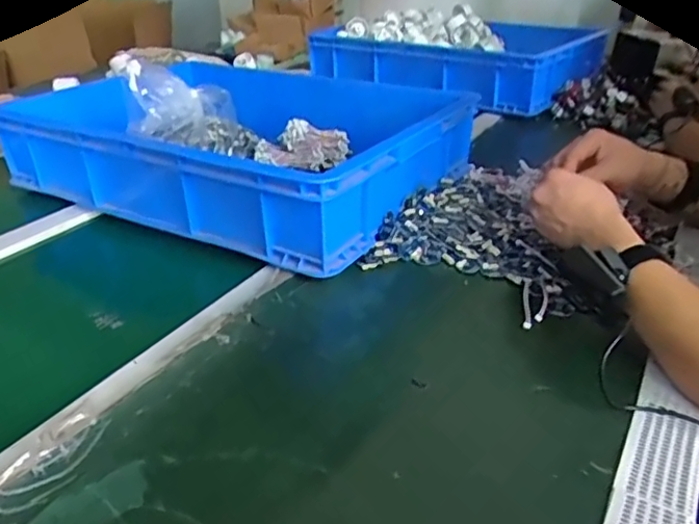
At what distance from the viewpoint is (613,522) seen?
408 millimetres

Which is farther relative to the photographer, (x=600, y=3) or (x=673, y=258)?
(x=600, y=3)

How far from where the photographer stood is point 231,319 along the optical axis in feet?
1.90

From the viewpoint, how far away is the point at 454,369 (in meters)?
0.54

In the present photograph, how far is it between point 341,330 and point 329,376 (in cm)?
6.8

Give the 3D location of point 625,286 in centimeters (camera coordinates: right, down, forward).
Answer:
(23.4, 2.1, 51.9)

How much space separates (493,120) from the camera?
120.8 centimetres

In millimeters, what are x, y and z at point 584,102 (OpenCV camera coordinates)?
(477, -324, 1242)

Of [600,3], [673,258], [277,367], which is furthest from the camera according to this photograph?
[600,3]

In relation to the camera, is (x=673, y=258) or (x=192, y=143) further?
(x=192, y=143)

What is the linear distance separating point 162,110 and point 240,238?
11.13 inches

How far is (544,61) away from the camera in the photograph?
118.2 centimetres

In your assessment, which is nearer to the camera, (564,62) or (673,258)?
(673,258)

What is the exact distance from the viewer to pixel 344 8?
1991 millimetres

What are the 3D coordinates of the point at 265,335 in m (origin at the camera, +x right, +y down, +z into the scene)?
(-0.079, 0.069, 0.574)

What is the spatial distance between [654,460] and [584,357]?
0.378 ft

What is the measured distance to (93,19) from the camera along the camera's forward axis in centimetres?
211.3

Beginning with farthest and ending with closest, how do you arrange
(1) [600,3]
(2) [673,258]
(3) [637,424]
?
1. (1) [600,3]
2. (2) [673,258]
3. (3) [637,424]

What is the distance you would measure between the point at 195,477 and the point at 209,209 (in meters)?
0.35

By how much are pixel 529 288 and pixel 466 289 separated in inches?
2.61

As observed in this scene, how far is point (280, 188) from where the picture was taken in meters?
0.62

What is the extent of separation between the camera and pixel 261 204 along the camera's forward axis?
65.4 centimetres

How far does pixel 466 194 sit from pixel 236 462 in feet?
1.68
